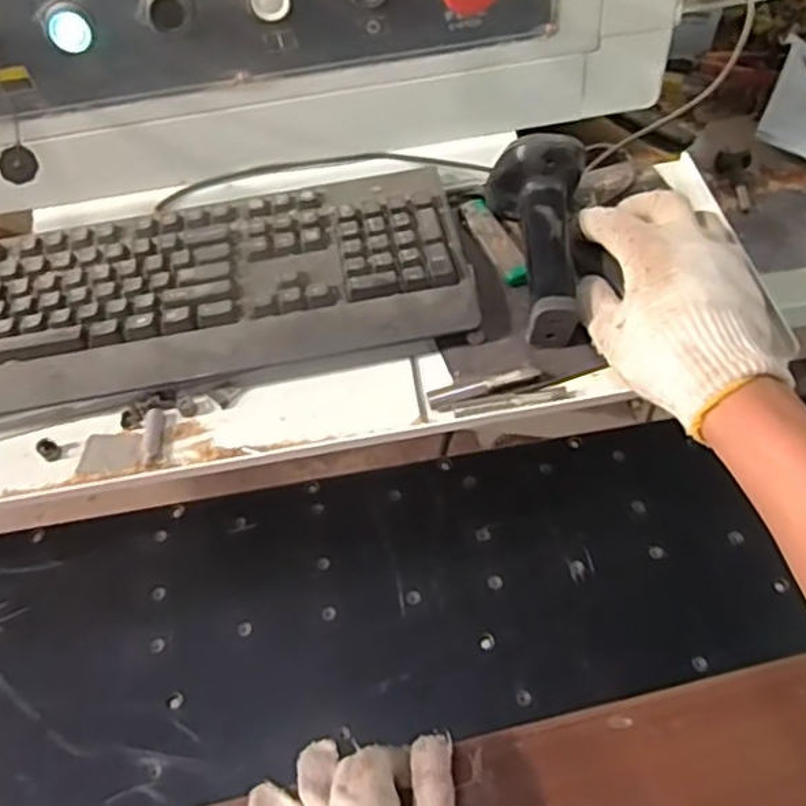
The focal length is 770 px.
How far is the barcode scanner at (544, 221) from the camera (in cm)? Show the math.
Opposite edges: (537, 133), (532, 346)
True span ≈ 14.5 cm
Span in pixels = √((537 − 532)² + (346 − 133)²) = 213 px
Distance from the camera = focal length × true span / span in pixels = 770 × 14.5 / 213 = 52.4 cm
